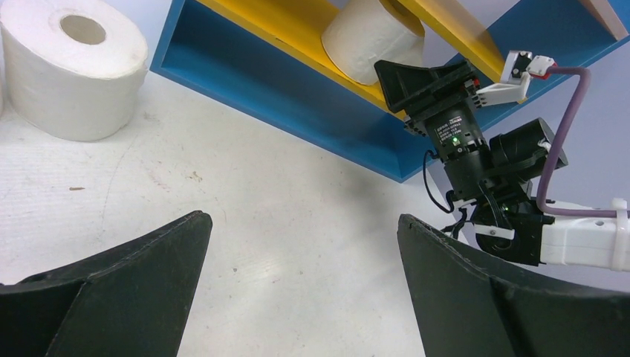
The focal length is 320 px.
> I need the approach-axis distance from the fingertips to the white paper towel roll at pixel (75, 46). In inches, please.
7.4 in
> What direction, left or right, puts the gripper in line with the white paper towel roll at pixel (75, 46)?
left
